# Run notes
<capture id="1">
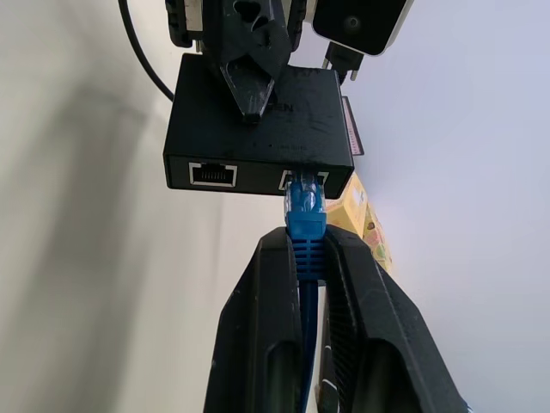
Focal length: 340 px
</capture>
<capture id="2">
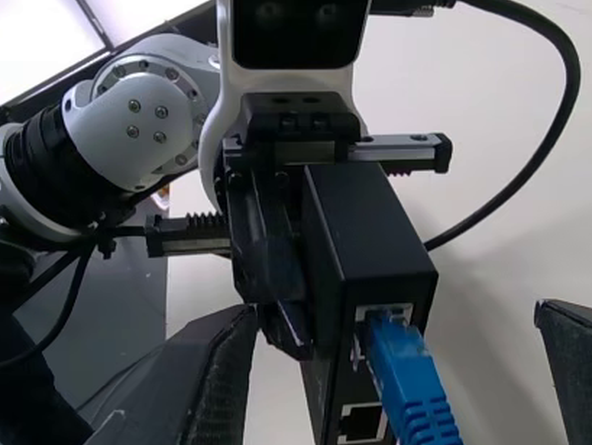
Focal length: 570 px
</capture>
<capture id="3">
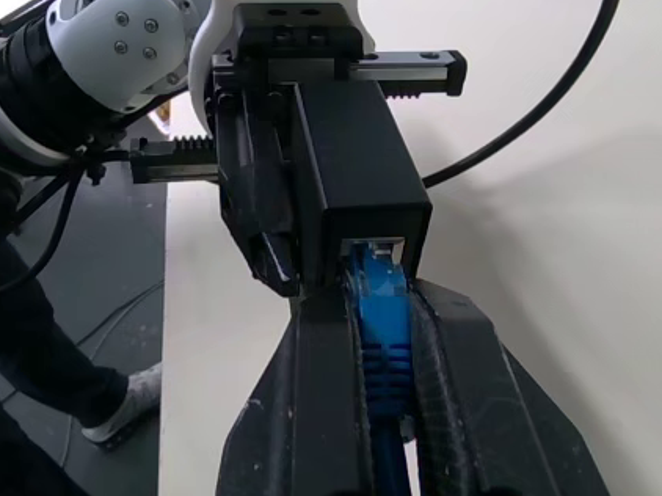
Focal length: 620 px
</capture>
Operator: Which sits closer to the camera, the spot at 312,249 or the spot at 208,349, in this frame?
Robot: the spot at 312,249
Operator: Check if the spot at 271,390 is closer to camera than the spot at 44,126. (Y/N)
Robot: Y
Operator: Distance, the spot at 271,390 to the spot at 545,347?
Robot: 17.6 cm
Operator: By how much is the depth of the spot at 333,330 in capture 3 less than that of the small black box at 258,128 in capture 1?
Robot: 4.0 cm
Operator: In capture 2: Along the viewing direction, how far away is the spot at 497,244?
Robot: 28.3 cm
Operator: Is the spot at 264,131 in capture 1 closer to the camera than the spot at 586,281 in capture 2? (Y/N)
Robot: Y
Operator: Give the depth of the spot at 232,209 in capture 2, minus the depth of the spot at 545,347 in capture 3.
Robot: -6.5 cm
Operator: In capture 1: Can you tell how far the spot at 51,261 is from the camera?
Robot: 15.3 cm
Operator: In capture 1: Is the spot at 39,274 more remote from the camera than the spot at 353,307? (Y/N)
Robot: Y
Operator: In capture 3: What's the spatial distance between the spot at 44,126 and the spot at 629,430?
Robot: 26.0 cm
